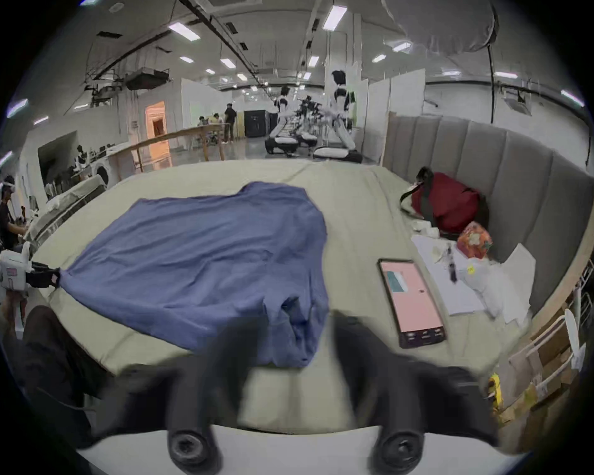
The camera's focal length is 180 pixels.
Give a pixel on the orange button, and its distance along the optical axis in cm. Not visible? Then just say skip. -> skip
Give a pixel on any shirt, and its distance along the optical axis in cm. Not visible? Then just say skip. -> <192, 257>, 28.5 centimetres
Locate the red bag with one point. Not visible? Then just say skip. -> <449, 204>
Where in the image can you see the lit phone? Not visible? Then just say skip. -> <409, 302>
Not the pixel distance, the real one: how far is pixel <283, 79> from pixel <325, 218>? Reply in plain English. -> About 851.2 centimetres, straight-line.
Where along the depth axis is pixel <279, 187>, counting from the camera? Reply in plain English. -> About 50.8 centimetres from the camera.
